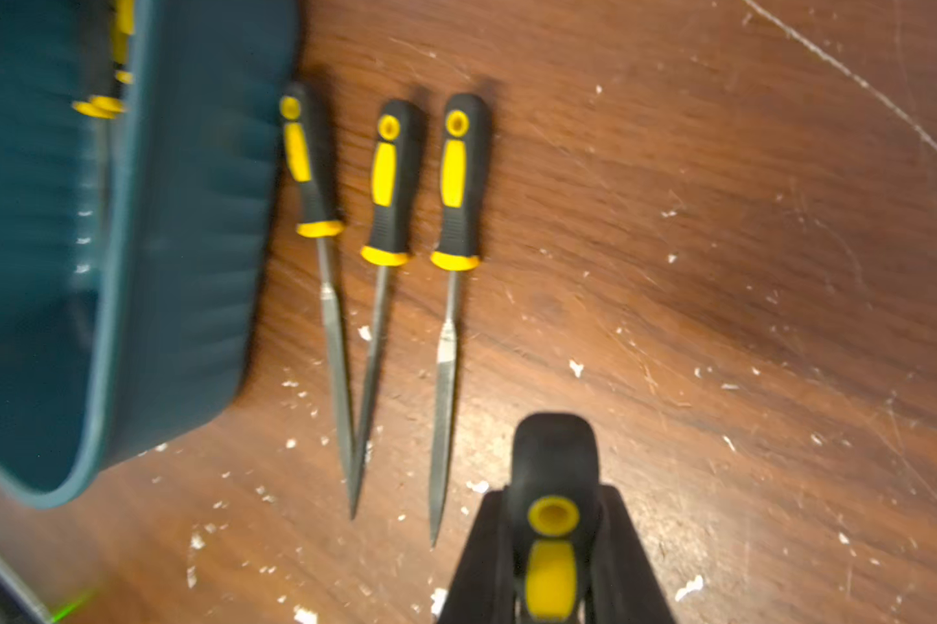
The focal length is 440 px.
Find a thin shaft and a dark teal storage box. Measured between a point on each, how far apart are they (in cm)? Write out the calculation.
Thin shaft: at (385, 269), depth ≈ 18.8 cm
Dark teal storage box: at (74, 328), depth ≈ 25.5 cm
Gap across the image ≈ 20.8 cm
Depth gap = 25.5 − 18.8 = 6.7 cm
Distance = √(gap across the image² + depth gap²) = √(20.8² + 6.7²) = 21.9 cm
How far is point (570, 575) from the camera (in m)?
0.066
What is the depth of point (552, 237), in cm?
16.8
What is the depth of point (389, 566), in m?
0.197
